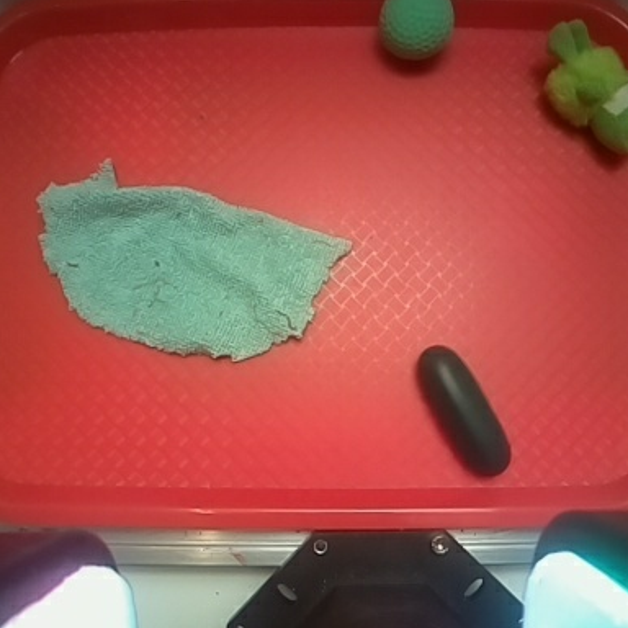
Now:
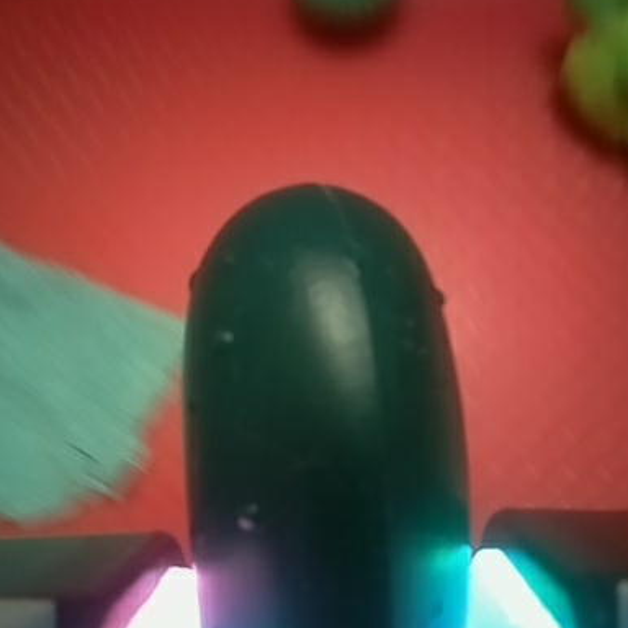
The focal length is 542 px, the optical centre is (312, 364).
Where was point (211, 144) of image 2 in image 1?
[337, 131]
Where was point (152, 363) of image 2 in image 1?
[314, 264]
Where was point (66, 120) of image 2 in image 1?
[242, 116]
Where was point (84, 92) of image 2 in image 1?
[251, 98]
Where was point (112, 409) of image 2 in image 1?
[291, 292]
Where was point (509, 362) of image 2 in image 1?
[521, 256]
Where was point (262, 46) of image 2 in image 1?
[363, 69]
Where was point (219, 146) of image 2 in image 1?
[342, 132]
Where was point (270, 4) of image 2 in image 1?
[366, 41]
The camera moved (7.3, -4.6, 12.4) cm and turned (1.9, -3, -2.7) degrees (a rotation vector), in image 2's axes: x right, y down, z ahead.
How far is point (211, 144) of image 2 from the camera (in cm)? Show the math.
In image 1: (337, 131)
Lens distortion: small
Corrected for the turn = (337, 131) rotated by (-1.9, 3, 2.7) degrees = (375, 153)
Shift in x = 375 − 211 = 164 px
Pixels from centre = 375 − 312 = 63 px
Depth = (focal length × move right − pixels from centre × move ahead) / shift = (542 × 7.3 − 63 × 12.4) / 164 = (3956.6 − 781.2) / 164 = 3175.4 / 164 = 19.4 cm
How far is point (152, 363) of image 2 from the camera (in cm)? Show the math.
In image 1: (314, 264)
Lens distortion: small
Corrected for the turn = (314, 264) rotated by (-1.9, 3, 2.7) degrees = (347, 283)
Shift in x = 347 − 152 = 195 px
Pixels from centre = 347 − 312 = 35 px
Depth = (focal length × move right − pixels from centre × move ahead) / shift = (542 × 7.3 − 35 × 12.4) / 195 = (3956.6 − 434) / 195 = 3522.6 / 195 = 18.1 cm
